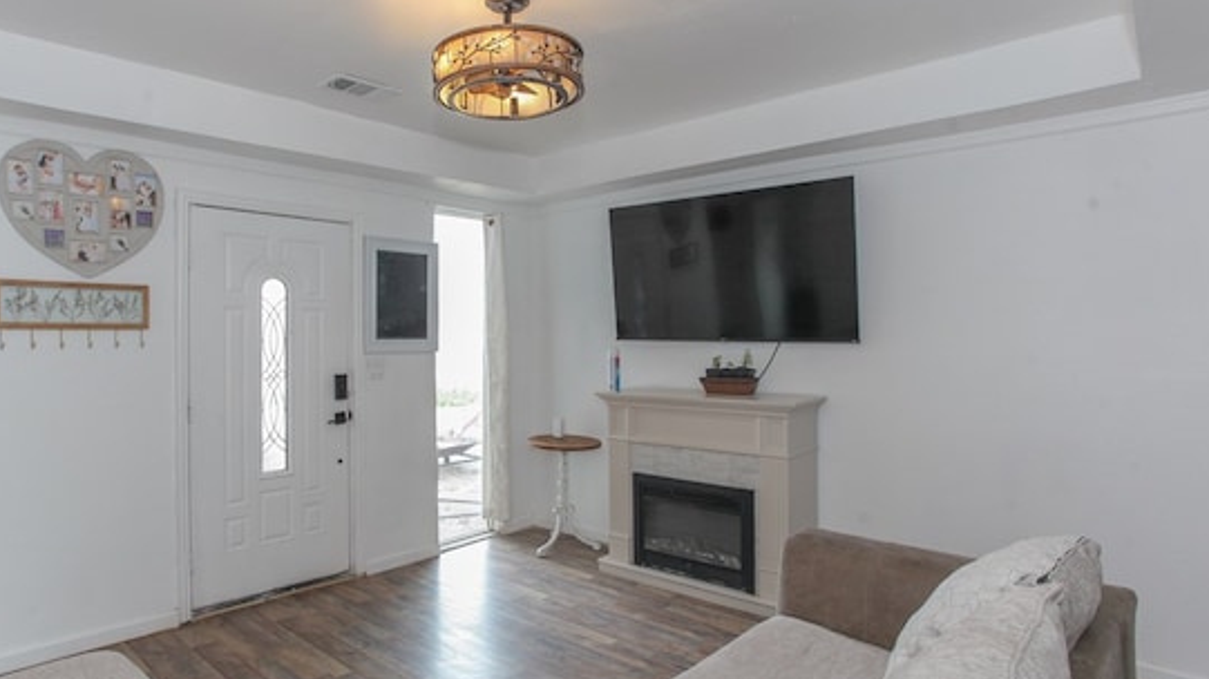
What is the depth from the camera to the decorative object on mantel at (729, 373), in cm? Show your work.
Edges: (699, 377), (759, 377)
Actual size across the line of sight ≈ 33.5 cm
Size in the image = 759 - 699 = 60 px
Focal length ≈ 740 px
Distance from the camera = focal length · actual size / size in the image = 740 · 33.5 / 60 = 413.2 cm
